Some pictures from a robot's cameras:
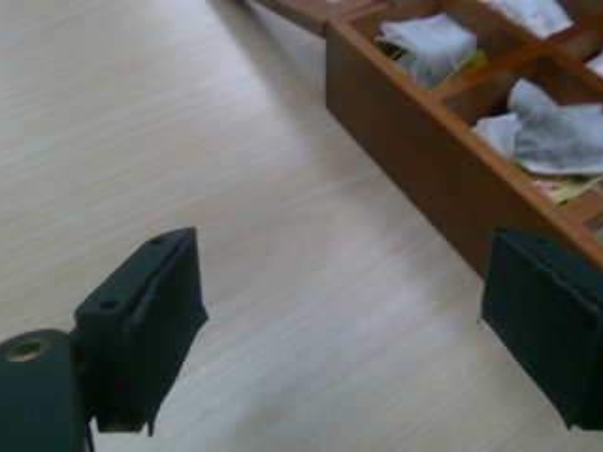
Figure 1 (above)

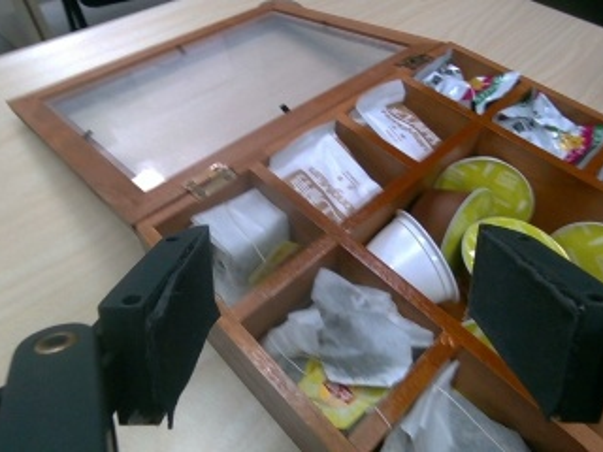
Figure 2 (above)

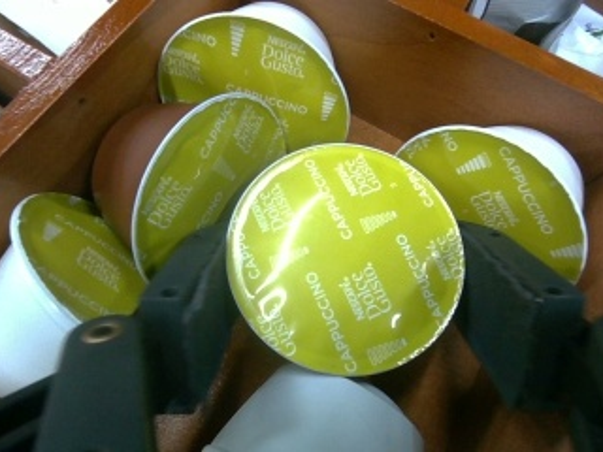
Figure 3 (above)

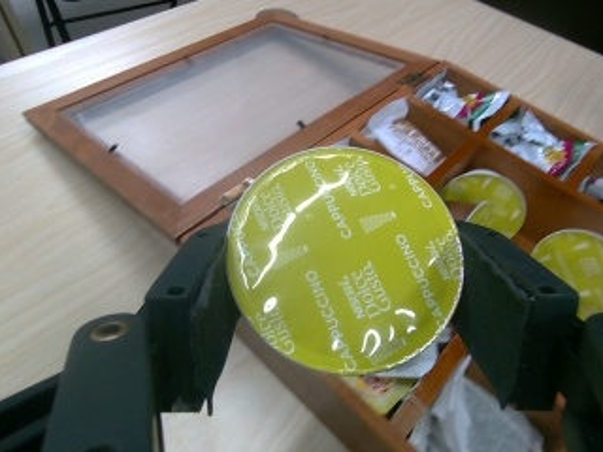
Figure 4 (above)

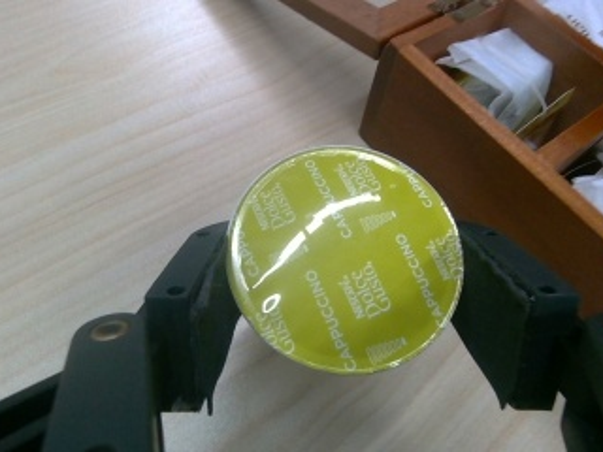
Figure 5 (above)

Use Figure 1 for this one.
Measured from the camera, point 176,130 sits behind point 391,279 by 0.052 m.
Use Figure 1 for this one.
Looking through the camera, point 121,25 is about 0.280 m away.
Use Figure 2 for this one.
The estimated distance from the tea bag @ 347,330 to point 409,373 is 0.028 m.
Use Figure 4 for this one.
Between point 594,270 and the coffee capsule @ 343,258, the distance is 0.210 m.
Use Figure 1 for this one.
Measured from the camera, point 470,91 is 0.156 m away.
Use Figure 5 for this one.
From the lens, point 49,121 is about 0.176 m away.
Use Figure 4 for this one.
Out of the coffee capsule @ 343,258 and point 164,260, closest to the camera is the coffee capsule @ 343,258.
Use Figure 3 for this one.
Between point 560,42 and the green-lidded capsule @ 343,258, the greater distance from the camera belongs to point 560,42.
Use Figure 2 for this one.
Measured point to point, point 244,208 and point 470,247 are 0.114 m apart.
